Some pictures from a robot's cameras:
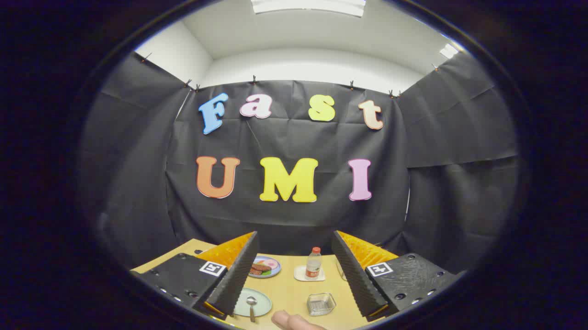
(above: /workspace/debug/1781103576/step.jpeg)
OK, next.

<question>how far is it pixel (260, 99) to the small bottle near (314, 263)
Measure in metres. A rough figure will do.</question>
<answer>1.18 m</answer>
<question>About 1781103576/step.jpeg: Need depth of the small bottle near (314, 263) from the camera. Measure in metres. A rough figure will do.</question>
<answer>0.44 m</answer>
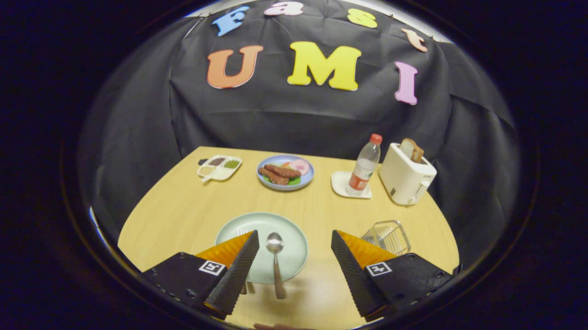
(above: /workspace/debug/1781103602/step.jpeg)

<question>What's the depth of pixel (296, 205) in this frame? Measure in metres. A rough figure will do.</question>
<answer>0.41 m</answer>
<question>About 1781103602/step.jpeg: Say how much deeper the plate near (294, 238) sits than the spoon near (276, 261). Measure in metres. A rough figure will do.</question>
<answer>0.05 m</answer>
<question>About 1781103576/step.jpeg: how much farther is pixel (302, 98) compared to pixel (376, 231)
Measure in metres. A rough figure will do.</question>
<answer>0.19 m</answer>
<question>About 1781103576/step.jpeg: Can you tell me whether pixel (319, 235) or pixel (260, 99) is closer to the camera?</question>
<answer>Pixel (319, 235)</answer>
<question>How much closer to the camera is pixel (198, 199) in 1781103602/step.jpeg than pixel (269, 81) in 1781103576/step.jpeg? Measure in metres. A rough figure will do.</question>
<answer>0.63 m</answer>
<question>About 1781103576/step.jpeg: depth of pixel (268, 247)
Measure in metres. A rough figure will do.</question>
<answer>0.80 m</answer>
